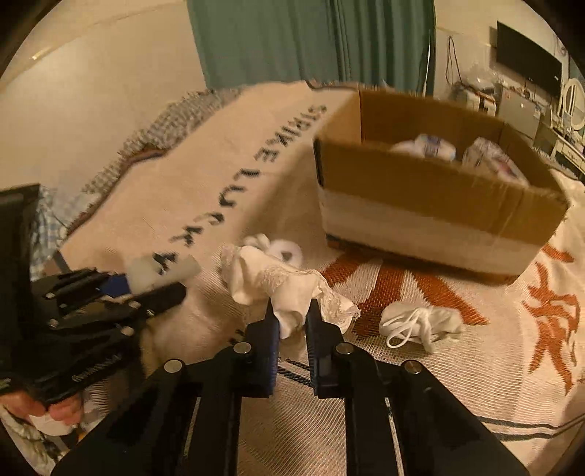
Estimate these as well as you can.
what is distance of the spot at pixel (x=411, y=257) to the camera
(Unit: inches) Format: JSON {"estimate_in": 6.7}
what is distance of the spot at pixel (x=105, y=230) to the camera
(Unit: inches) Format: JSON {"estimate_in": 9.2}
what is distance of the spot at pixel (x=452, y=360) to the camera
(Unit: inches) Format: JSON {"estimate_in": 4.2}
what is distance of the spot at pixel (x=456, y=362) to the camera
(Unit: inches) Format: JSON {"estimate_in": 4.1}
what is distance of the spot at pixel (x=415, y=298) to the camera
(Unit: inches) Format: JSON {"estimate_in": 6.0}
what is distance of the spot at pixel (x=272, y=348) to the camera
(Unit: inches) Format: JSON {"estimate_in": 3.0}
